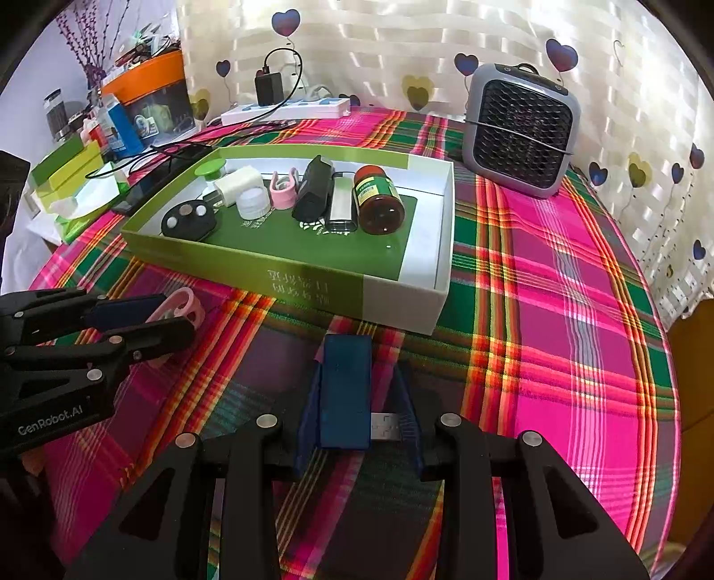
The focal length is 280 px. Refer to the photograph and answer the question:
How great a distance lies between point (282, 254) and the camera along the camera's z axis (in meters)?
0.18

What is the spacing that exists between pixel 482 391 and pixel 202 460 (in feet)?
0.40

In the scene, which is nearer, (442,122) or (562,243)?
(562,243)

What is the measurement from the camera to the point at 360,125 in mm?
360

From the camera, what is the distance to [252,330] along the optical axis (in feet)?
0.47

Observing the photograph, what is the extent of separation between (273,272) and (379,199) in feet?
0.27

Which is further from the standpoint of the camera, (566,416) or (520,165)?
(520,165)

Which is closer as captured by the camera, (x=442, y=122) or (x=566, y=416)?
(x=566, y=416)

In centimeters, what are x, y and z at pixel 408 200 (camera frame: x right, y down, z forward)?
(4.4, -8.2, 21.3)

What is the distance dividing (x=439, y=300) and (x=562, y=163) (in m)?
0.23

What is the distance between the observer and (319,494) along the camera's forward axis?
93mm

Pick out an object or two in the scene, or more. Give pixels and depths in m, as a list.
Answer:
- grey fan heater (520, 130): 0.189 m
- plaid tablecloth (558, 312): 0.145 m
- blue USB stick (346, 388): 0.110 m

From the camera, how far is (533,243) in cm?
18.4

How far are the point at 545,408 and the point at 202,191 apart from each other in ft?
1.09

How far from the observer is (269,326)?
0.473 ft

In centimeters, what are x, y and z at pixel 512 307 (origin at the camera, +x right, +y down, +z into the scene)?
(9.7, 0.5, 14.9)

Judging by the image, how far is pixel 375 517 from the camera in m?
0.09

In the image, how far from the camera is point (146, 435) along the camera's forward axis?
101 millimetres
